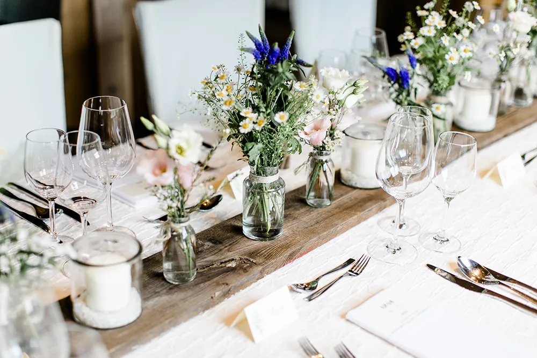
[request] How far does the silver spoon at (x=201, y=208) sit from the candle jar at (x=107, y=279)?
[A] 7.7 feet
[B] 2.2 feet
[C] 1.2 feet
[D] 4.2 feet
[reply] C
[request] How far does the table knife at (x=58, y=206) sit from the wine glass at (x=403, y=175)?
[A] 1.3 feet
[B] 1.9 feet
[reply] B
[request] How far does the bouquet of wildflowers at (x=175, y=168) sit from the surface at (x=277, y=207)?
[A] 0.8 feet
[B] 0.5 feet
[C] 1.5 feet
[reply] A
